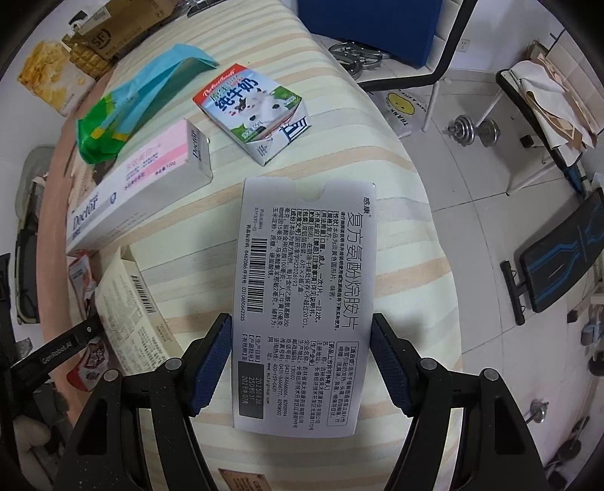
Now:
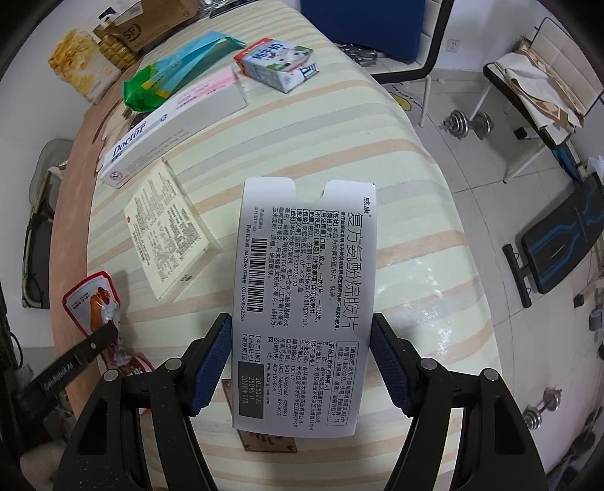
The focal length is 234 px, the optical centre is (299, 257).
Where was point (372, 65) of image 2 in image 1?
[376, 68]
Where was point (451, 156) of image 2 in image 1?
[454, 164]
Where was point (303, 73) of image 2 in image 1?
[288, 132]
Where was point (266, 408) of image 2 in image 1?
moved
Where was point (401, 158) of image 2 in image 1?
[411, 299]
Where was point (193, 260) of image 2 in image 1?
hidden
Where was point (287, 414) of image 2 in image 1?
moved
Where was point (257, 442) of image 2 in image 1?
out of view
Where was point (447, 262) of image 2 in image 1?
hidden
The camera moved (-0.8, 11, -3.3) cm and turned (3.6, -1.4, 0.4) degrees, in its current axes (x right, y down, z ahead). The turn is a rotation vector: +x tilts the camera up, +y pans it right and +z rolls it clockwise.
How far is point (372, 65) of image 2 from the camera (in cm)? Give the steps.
In image 1: (376, 68)
Lens distortion: too large to triangulate
Estimated depth: about 52.3 cm
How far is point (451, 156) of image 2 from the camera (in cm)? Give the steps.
In image 1: (454, 164)
Lens distortion: too large to triangulate
Estimated depth: about 84.0 cm
